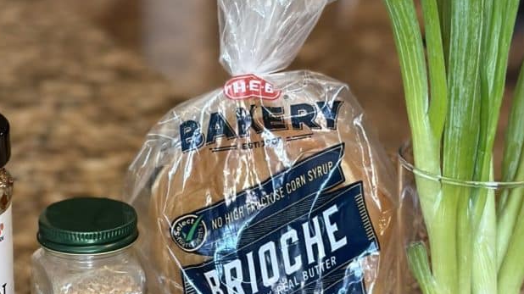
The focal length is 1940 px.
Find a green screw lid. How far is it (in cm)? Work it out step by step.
Position in the image: (88, 225)
Endpoints: (39, 228), (136, 224)
Size in the image = √((136 − 39)² + (228 − 224)²) = 97 px
Real size ≈ 4.2 cm
Distance = focal length × real size ÷ size in the image = 1940 × 4.2 ÷ 97 = 84.0 cm
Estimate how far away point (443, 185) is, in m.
0.855
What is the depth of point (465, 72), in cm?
83.9
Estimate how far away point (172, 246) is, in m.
0.881
